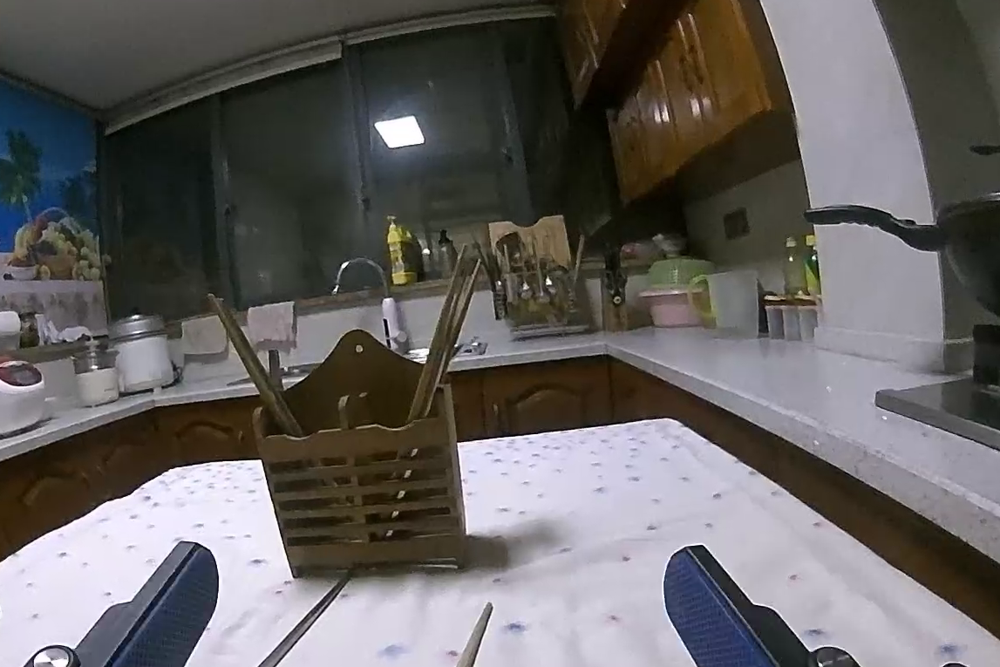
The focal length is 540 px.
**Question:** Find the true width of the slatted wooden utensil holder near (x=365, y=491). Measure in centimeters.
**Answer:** 14.7

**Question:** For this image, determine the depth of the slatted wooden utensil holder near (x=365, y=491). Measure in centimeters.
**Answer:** 38.8

